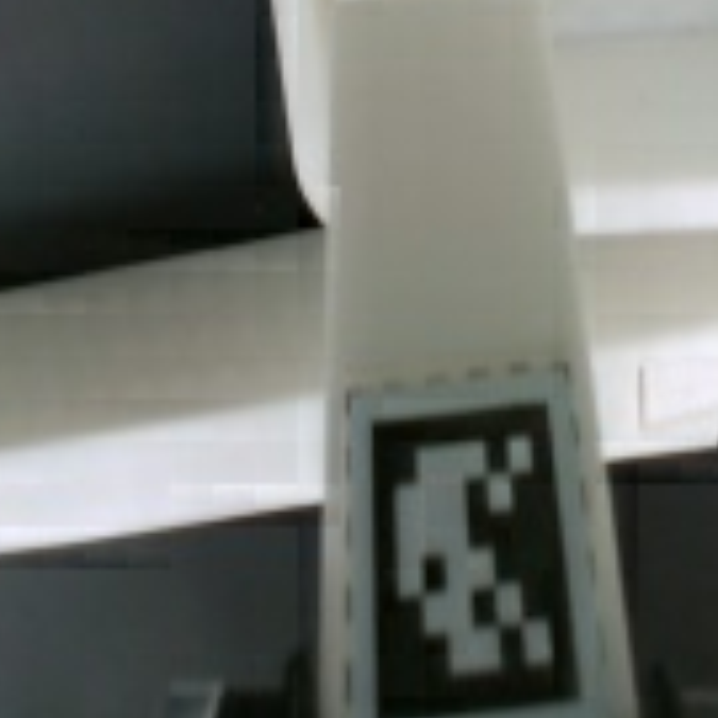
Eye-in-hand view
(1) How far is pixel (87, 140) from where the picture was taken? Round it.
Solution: 0.19m.
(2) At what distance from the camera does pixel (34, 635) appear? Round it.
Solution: 0.29m.
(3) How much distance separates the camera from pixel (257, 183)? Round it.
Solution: 0.20m.
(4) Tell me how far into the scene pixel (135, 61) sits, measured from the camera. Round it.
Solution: 0.18m.
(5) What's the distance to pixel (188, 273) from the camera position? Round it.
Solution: 0.20m.
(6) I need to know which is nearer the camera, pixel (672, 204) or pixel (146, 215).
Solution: Pixel (672, 204).
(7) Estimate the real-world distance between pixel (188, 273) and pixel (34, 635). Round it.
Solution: 0.12m.
